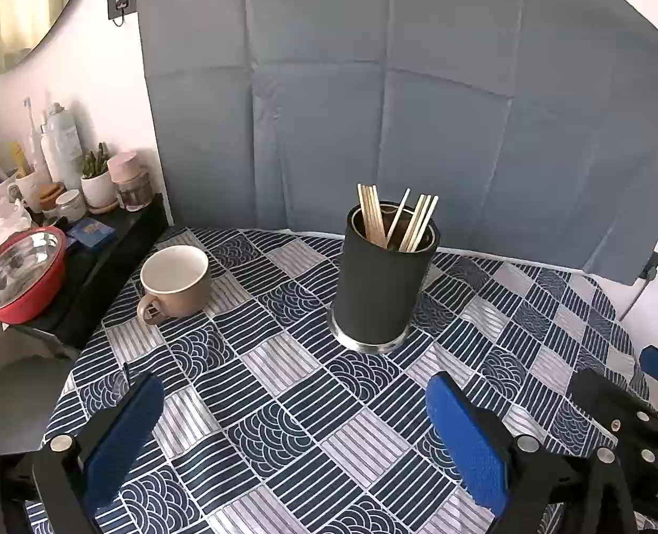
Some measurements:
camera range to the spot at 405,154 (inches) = 19.3
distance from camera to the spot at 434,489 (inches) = 11.1
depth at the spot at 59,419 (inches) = 10.6
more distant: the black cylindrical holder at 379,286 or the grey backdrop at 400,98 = grey backdrop
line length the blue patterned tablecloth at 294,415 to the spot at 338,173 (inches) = 14.7
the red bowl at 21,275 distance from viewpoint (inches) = 12.6
